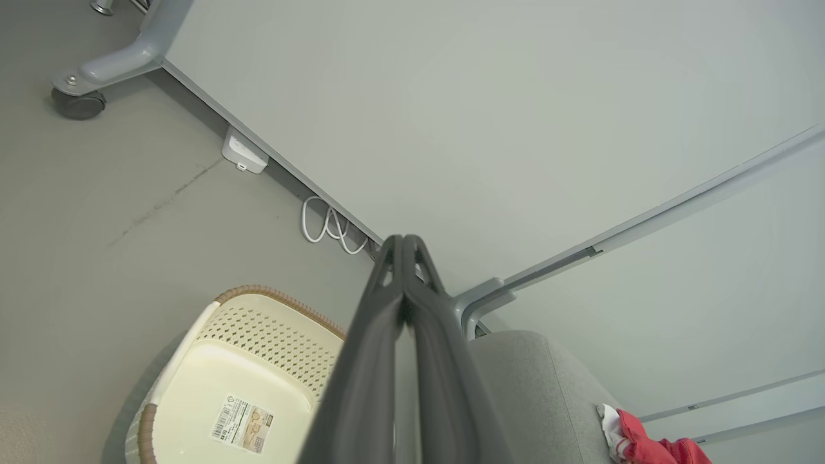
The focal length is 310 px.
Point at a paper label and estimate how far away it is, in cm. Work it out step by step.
Location: (245, 421)
Edge pixels: (218, 415), (268, 432)
Span in pixels = √((268 - 218)² + (432 - 415)²) = 53 px
Physical span ≈ 7.7 cm
Depth = focal length × physical span / span in pixels = 310 × 7.7 / 53 = 45.0 cm
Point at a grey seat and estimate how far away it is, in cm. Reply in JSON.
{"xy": [545, 392], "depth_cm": 55.3}
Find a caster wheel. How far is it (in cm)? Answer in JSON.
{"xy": [81, 107], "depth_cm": 47.0}
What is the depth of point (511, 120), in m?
0.626
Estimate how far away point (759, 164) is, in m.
0.642
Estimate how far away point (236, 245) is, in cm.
59.4
